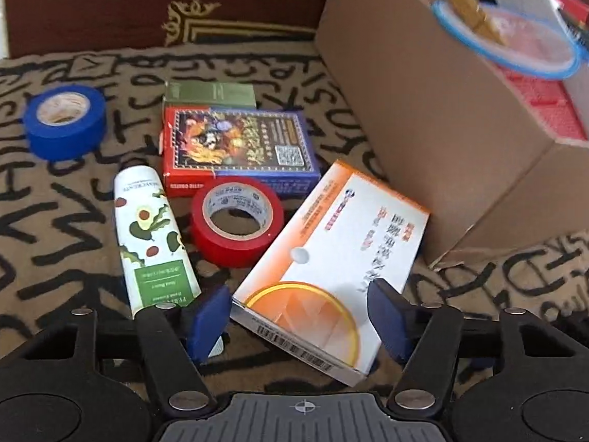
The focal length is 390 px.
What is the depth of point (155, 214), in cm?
18.3
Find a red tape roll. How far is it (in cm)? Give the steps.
Pixel: (227, 250)
Endpoints: (192, 222), (283, 222)
Size in pixels = 283 - 192 = 91 px
Physical size: about 4.6 cm
Depth = focal length * physical size / size in pixels = 390 * 4.6 / 91 = 19.7 cm
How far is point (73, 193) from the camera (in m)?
0.19
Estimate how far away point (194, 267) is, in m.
0.19
